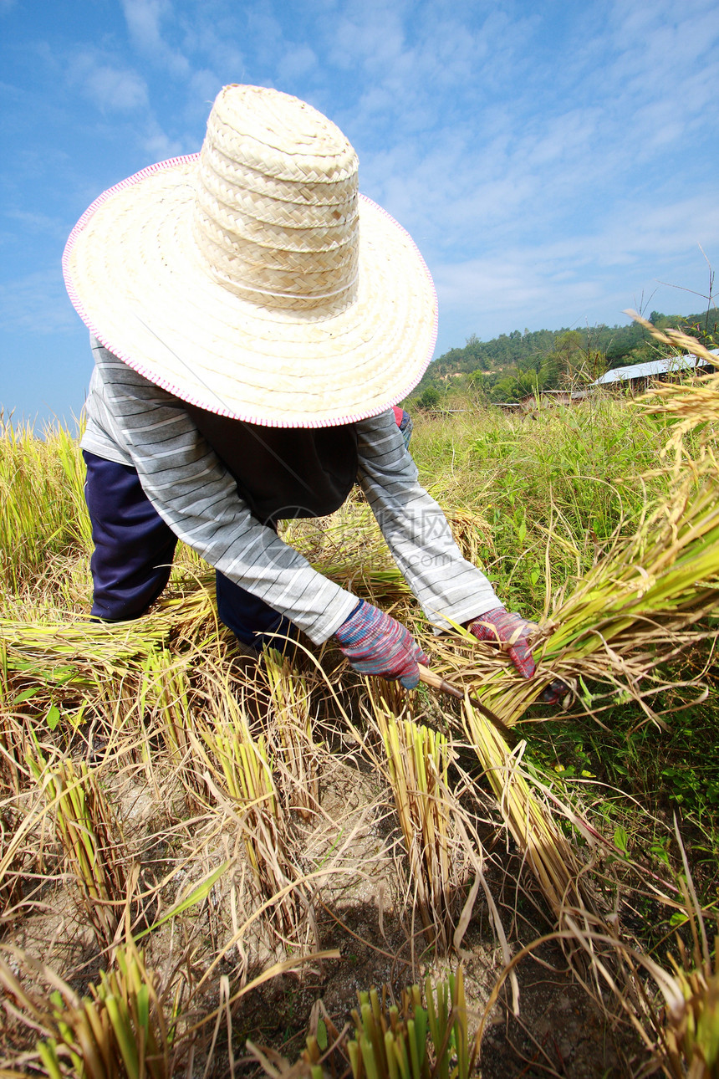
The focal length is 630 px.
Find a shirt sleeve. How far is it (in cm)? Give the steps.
Location: (209, 501)
Edges: (93, 343), (330, 635)
Size in the image = √((330 − 93)² + (635 − 343)²) = 376 px
Physical size ≈ 51.6 cm
Depth = focal length × physical size / size in the image = 630 × 51.6 / 376 = 86.5 cm
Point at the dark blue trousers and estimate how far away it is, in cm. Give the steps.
Location: (151, 558)
Edges: (86, 499), (280, 644)
Size in the image = √((280 − 86)² + (644 − 499)²) = 242 px
Physical size ≈ 39.9 cm
Depth = focal length × physical size / size in the image = 630 × 39.9 / 242 = 103.9 cm
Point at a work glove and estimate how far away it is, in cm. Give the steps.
Location: (514, 646)
Edges: (485, 611), (561, 699)
Size in the image = √((561 − 485)² + (699 − 611)²) = 116 px
Physical size ≈ 16.5 cm
Depth = focal length × physical size / size in the image = 630 × 16.5 / 116 = 89.6 cm
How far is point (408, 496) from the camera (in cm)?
102.4
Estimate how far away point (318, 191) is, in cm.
70.4
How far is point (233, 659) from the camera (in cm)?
107.5
